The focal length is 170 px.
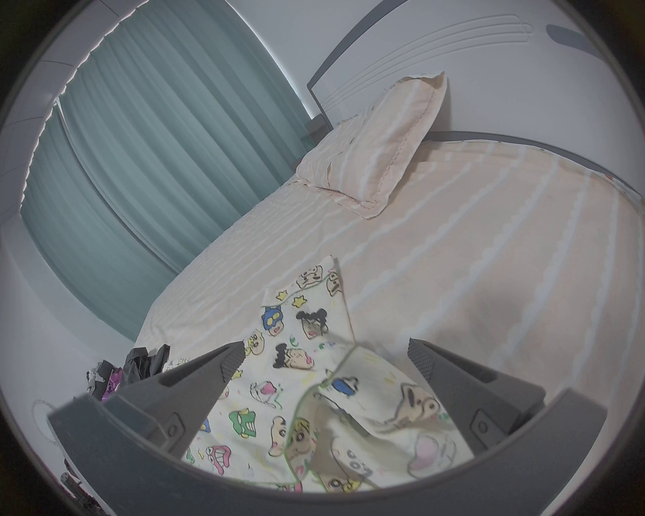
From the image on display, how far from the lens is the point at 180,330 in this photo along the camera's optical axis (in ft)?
1.44

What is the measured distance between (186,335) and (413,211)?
25.20 inches

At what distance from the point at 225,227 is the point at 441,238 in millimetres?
1487

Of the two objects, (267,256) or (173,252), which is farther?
(173,252)

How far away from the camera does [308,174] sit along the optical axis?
2.124ft

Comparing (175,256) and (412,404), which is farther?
(175,256)

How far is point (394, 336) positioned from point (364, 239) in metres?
0.17

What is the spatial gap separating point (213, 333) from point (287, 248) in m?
0.27

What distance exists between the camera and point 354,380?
0.12m

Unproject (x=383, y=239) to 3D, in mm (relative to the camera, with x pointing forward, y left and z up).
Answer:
(274, -99, 32)

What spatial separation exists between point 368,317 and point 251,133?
1475mm

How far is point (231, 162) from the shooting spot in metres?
1.12

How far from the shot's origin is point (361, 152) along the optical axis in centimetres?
35.3

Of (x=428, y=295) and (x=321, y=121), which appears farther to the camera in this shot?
(x=321, y=121)

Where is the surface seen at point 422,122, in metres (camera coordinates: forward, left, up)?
(0.310, -0.238, 0.323)

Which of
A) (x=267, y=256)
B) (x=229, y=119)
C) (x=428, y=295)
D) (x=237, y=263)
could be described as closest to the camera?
(x=428, y=295)

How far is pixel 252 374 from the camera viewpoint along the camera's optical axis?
0.21 m

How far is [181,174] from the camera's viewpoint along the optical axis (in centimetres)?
100.9

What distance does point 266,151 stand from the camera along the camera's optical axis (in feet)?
3.94

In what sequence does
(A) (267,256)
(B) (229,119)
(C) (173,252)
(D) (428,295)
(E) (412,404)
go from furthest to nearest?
(C) (173,252), (B) (229,119), (A) (267,256), (D) (428,295), (E) (412,404)

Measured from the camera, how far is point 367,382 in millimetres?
116

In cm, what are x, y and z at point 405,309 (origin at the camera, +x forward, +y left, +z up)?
(18.0, -9.4, -5.7)

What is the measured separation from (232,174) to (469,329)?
1503 mm
